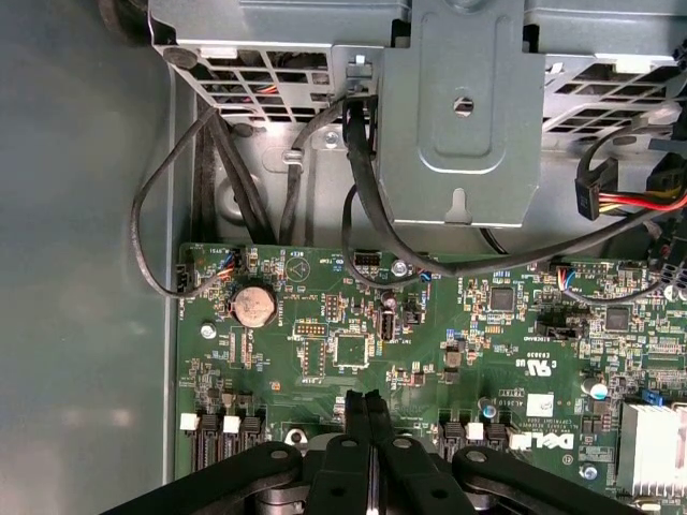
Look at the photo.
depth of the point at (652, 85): 15.1cm
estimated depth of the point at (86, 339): 14.7cm
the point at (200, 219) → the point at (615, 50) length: 19.4cm
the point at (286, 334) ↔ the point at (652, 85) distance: 18.4cm
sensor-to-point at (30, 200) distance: 11.8cm
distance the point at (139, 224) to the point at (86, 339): 5.1cm
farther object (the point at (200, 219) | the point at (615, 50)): the point at (200, 219)
